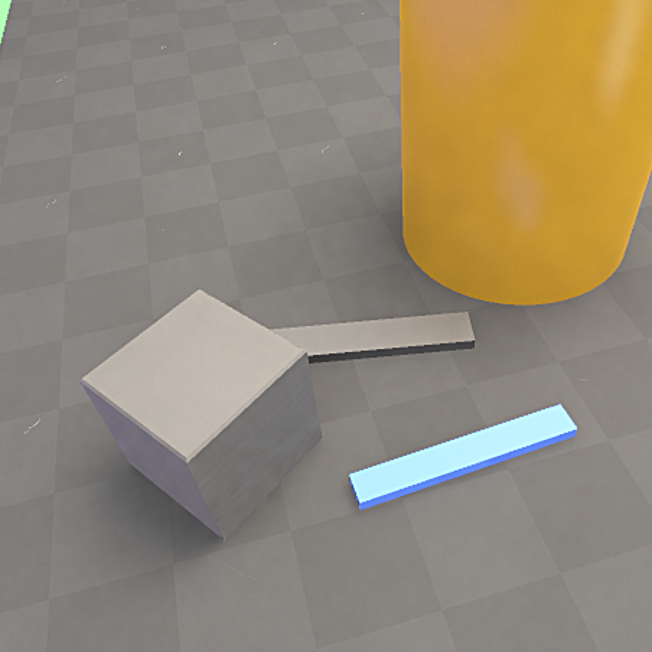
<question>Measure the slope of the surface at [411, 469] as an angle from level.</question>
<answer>about 0°</answer>
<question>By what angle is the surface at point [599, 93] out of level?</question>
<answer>about 90°</answer>
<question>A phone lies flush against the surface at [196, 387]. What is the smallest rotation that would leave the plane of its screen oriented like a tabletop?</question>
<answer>about 0°</answer>
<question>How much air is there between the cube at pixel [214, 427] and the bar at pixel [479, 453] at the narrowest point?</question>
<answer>about 0.9 inches</answer>
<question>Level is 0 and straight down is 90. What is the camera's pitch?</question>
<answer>about 46°</answer>
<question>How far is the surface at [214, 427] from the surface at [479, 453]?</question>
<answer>about 4.5 inches</answer>
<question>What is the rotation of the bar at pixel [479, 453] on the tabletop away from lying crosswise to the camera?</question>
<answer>about 17°</answer>
